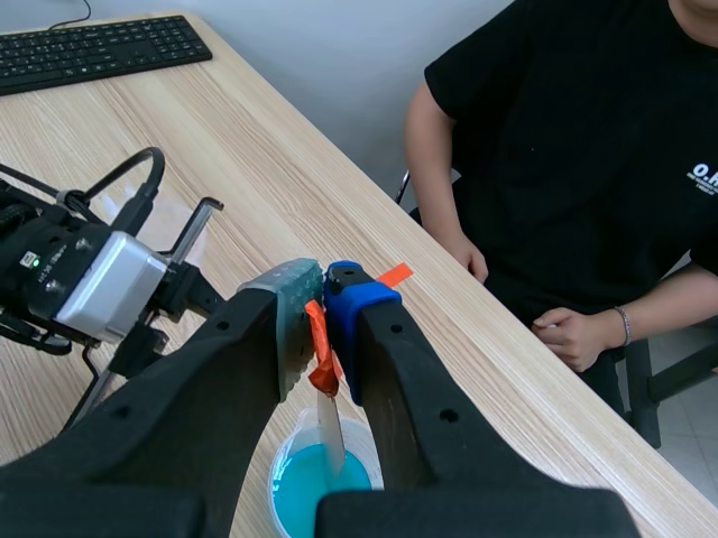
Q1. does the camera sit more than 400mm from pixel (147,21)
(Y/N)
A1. Y

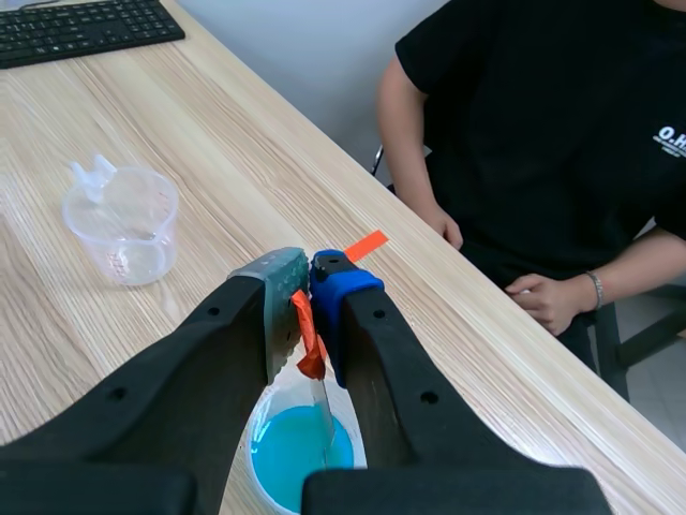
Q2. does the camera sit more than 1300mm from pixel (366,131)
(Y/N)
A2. N

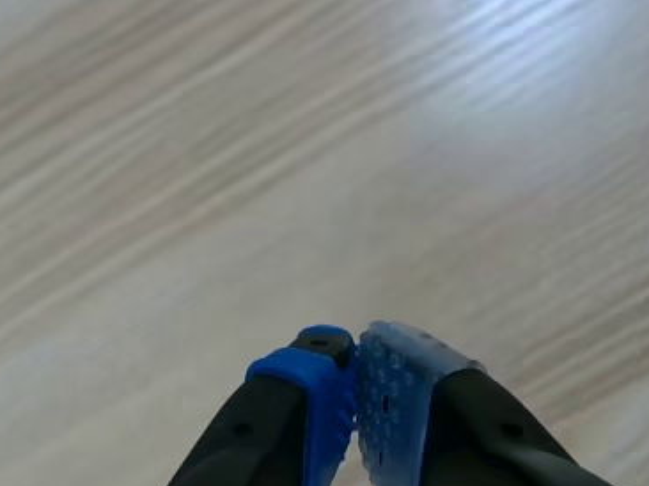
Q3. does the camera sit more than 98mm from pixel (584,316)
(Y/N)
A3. Y

